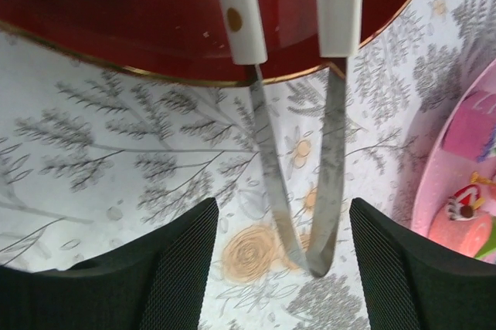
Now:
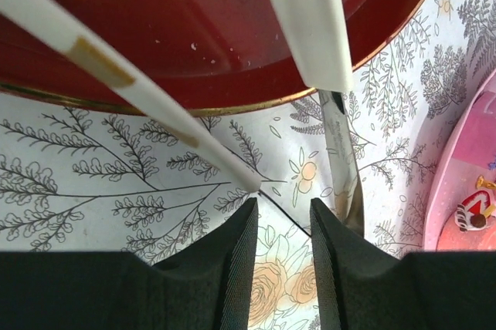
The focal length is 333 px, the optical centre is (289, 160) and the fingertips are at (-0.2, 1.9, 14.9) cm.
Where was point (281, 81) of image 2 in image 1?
[277, 65]
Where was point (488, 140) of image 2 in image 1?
[476, 134]
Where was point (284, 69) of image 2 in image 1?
[281, 54]
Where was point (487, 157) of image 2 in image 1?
[475, 150]
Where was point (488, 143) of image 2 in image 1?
[476, 137]
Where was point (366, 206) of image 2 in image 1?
[357, 187]
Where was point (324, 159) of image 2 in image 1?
[317, 139]
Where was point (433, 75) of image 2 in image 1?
[427, 71]
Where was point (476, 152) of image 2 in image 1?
[464, 145]
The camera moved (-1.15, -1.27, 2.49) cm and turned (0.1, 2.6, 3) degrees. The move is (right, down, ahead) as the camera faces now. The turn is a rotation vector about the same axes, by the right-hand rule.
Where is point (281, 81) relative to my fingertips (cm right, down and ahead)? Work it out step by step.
In image 1: (277, 65)
Lens distortion: small
Without the rotation = (277, 65) rotated by (-0.1, -2.6, -3) degrees = (257, 66)
Parallax in x = 257 - 281 = -24 px
Pixels from centre = 257 - 289 = -32 px
Depth = (focal length * move right - pixels from centre * move ahead) / parallax = (333 * (-1.15) - (-32) * 2.49) / (-24) = (-382.95 - (-79.68)) / (-24) = -303.27 / (-24) = 12.6 cm
Right of the camera = (x - centre x) * depth / focal length = (281 - 289) * 12.6 / 333 = -0.3 cm
Down from the camera = (y - centre y) * depth / focal length = (81 - 160) * 12.6 / 333 = -3.0 cm
From the fingertips = (right, down, depth) - fingertips = (-0.3, -3.0, 12.6) - (-0.2, 1.9, 14.9) = (-0.1, -4.9, -2.3) cm
Is that point where the fingertips would close? no
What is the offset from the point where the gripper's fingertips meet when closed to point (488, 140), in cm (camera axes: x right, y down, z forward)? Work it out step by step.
In image 1: (476, 134)
Lens distortion: small
Without the rotation = (476, 134) rotated by (-0.1, -2.6, -3) degrees = (455, 126)
Parallax in x = 455 - 488 = -33 px
Pixels from centre = 455 - 289 = 166 px
Depth = (focal length * move right - pixels from centre * move ahead) / parallax = (333 * (-1.15) - 166 * 2.49) / (-33) = (-382.95 - 413.34) / (-33) = -796.29 / (-33) = 24.1 cm
Right of the camera = (x - centre x) * depth / focal length = (488 - 289) * 24.1 / 333 = 14.4 cm
Down from the camera = (y - centre y) * depth / focal length = (140 - 160) * 24.1 / 333 = -1.4 cm
From the fingertips = (right, down, depth) - fingertips = (14.4, -1.4, 24.1) - (-0.2, 1.9, 14.9) = (14.6, -3.3, 9.2) cm
Is that point where the fingertips would close? no
